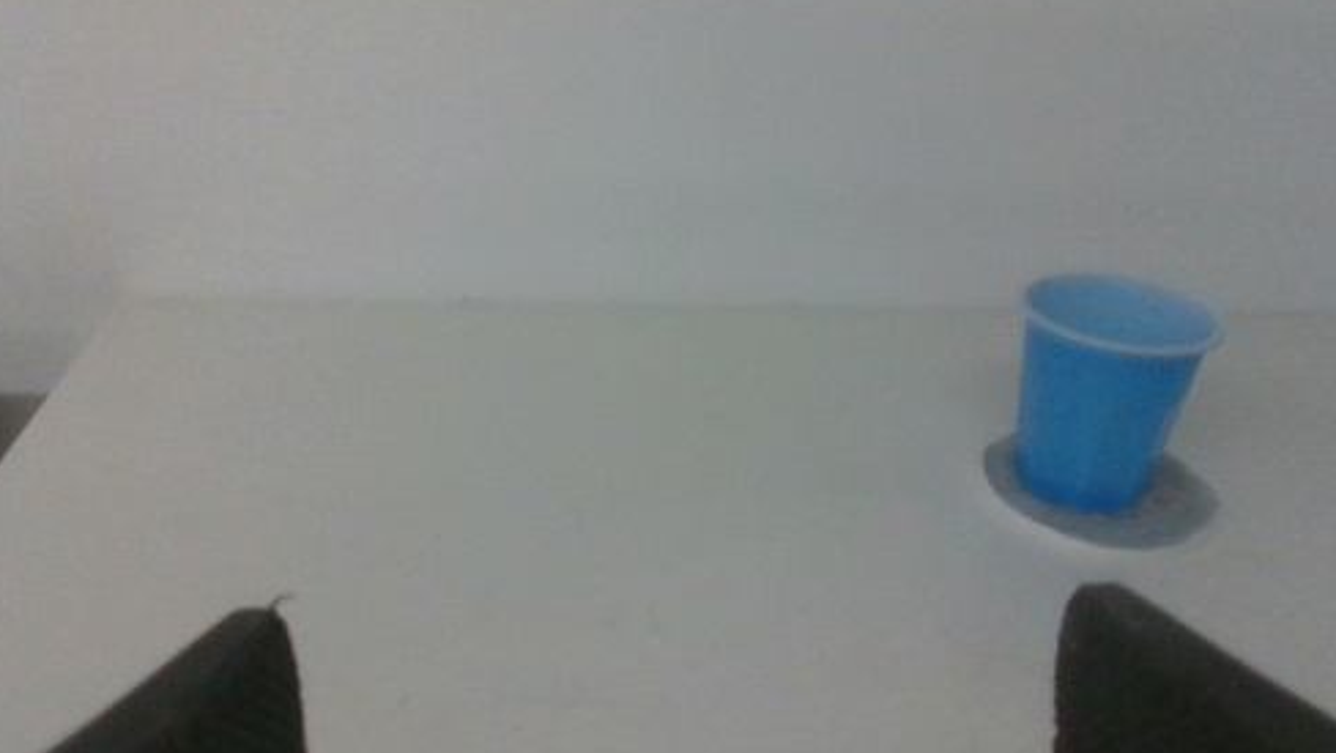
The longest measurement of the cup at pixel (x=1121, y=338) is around 0.09 m.
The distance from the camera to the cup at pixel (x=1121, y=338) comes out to 0.47 m.
